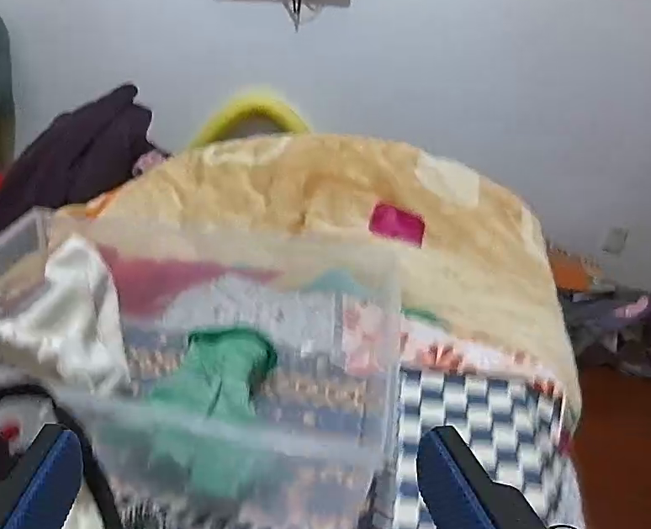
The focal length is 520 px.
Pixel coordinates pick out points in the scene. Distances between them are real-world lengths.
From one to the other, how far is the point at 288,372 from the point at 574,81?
4.993 ft

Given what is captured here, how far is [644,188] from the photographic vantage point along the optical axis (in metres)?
1.559

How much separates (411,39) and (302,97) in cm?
38.1

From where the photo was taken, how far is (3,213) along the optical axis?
806 mm

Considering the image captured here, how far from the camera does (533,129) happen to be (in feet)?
4.994

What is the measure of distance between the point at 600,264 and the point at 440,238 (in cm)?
125.8

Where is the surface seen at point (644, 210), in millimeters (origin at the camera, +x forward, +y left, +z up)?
(1597, -1146, 209)

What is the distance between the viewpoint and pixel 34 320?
0.256 m

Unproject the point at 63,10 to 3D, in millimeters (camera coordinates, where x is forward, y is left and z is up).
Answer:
(1422, 828, 869)

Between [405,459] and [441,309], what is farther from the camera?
[441,309]

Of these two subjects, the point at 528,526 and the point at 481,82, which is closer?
the point at 528,526

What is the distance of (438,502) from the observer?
0.328 ft

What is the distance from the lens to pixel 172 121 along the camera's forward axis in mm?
1601

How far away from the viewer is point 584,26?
52.83 inches

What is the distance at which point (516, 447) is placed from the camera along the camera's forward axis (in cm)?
27.6

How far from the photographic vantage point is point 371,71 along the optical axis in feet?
4.886

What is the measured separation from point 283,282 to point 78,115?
0.843 metres

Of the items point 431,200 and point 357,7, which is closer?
point 431,200

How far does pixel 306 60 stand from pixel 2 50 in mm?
1022

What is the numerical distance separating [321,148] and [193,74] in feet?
2.904

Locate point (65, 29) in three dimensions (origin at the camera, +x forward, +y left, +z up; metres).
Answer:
(1.453, 0.831, 0.807)

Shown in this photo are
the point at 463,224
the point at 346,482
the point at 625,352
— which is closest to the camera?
the point at 346,482

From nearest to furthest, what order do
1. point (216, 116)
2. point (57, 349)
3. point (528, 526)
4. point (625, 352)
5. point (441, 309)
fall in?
point (528, 526) → point (57, 349) → point (441, 309) → point (625, 352) → point (216, 116)
